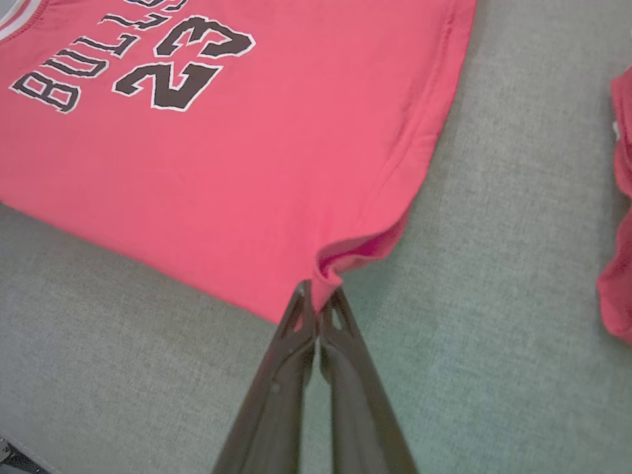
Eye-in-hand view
Where along the depth axis is point column 284, row 186, counting from the camera in inches? A rough figure will do. 7
Where along the depth axis is point column 9, row 274, counting from the camera in inches? A rough figure will do. 9
Where along the depth axis is point column 356, row 104, counting from the camera in inches? A rough figure will do. 7
Where along the depth axis is point column 444, row 194, counting from the camera in inches? A rough figure will do. 7
Where along the depth axis is point column 402, row 130, counting from the camera in inches? A rough figure will do. 7
Where along the depth axis is point column 430, row 326, counting from the camera in inches? A rough figure will do. 6
what is distance of point column 272, row 26 to the camera
Give it in inches. A rough figure will do. 9
